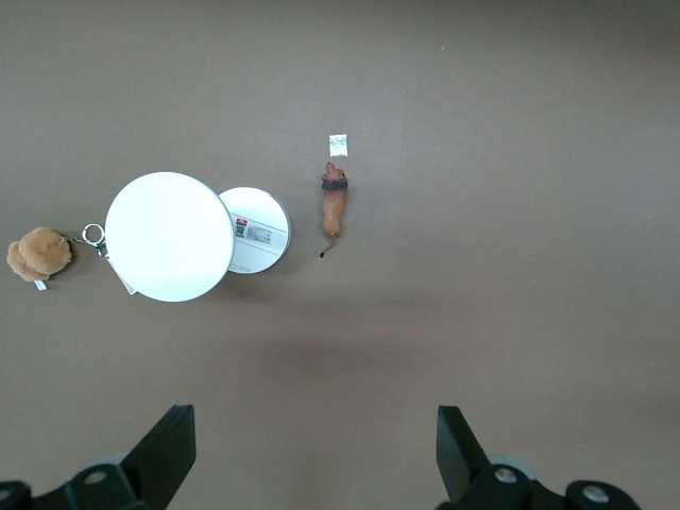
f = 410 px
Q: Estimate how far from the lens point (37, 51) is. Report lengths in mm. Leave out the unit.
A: 552
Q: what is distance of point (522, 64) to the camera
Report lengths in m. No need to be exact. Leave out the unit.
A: 0.56
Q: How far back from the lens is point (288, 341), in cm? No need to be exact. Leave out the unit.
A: 61
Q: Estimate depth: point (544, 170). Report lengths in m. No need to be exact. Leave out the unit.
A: 0.58
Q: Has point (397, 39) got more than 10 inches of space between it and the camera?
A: yes
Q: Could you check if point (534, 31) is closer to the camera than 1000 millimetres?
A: yes
